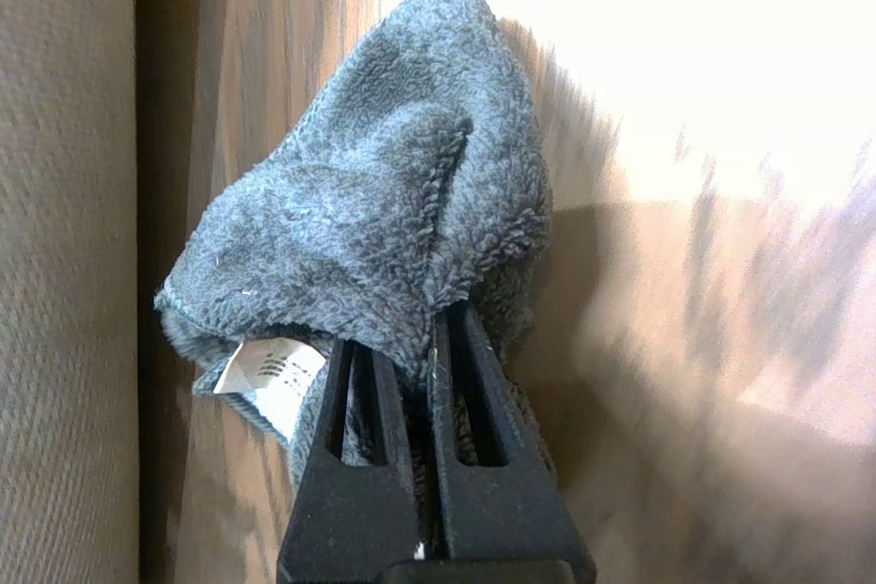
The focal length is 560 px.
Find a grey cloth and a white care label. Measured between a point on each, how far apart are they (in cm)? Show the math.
Grey cloth: at (381, 222), depth: about 10.9 cm
White care label: at (274, 365), depth: about 12.6 cm
Gap in the image plane: about 3.8 cm
Depth gap = 12.6 - 10.9 = 1.7 cm
Distance = sqrt(gap in the image plane^2 + depth gap^2) = sqrt(3.8^2 + 1.7^2) = 4.2 cm
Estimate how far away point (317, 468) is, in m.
0.083
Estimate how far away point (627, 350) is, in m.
0.123
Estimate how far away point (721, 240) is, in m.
0.104
